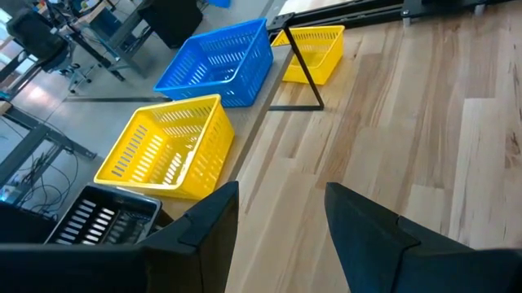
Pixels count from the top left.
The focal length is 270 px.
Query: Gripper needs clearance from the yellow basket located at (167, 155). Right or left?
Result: right
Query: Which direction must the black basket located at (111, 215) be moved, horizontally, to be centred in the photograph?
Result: right
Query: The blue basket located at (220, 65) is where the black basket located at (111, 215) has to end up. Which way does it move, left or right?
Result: right
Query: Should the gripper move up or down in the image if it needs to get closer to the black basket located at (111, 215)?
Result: down
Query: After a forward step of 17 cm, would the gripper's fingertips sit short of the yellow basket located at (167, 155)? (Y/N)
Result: Y
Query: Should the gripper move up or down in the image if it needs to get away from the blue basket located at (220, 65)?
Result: down
